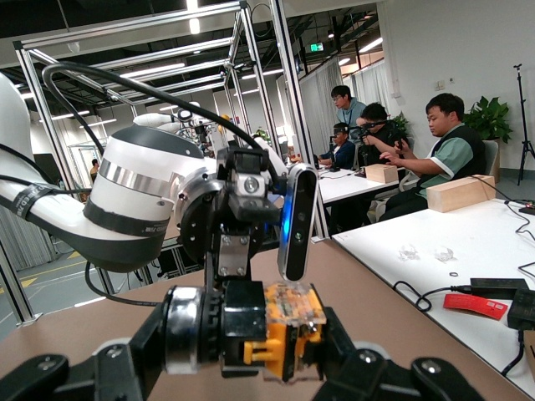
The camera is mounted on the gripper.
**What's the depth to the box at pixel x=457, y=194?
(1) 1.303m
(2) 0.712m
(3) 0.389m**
(1) 1.303m

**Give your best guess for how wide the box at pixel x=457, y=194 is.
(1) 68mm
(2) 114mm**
(2) 114mm

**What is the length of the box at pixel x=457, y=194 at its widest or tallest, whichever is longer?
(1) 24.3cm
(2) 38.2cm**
(1) 24.3cm

